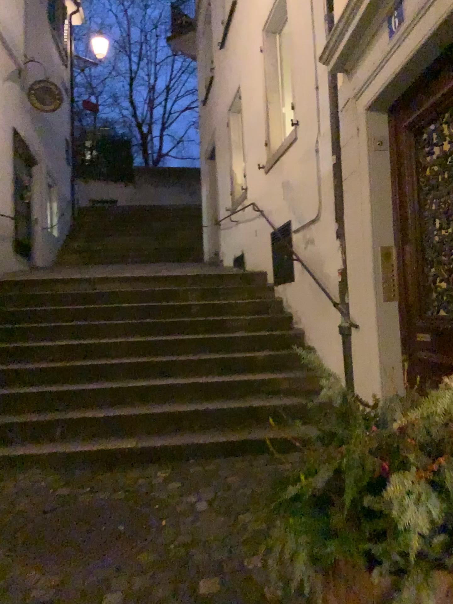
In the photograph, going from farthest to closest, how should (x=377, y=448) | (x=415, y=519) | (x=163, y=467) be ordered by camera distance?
(x=163, y=467) → (x=377, y=448) → (x=415, y=519)

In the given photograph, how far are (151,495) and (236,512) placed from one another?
1.88 ft

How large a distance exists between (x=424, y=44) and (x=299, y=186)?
232cm

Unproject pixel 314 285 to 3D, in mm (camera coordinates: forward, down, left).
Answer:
(4250, -84, -747)

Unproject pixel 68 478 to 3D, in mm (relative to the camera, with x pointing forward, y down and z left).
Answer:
(3113, 1137, 973)

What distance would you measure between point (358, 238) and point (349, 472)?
211 cm

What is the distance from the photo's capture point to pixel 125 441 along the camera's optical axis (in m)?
3.55

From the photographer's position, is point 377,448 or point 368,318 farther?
point 368,318

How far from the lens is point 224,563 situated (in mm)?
2123

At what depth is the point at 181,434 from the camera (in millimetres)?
3627

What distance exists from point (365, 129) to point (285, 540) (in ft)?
8.35

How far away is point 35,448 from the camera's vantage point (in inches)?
134

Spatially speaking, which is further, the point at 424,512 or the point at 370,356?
the point at 370,356

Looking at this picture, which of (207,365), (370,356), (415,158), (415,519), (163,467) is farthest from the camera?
(207,365)

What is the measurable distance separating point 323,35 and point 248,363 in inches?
105

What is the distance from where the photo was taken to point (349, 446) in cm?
123

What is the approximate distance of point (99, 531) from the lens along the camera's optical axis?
2520 millimetres

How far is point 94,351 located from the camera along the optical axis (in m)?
4.65

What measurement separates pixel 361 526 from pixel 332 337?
2.73 meters

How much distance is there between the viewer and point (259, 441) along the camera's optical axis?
3514 millimetres

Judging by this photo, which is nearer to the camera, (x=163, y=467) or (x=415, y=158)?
(x=415, y=158)

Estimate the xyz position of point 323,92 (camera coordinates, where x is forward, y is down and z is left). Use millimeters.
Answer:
(3852, -1559, -749)

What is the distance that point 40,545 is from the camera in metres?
2.39
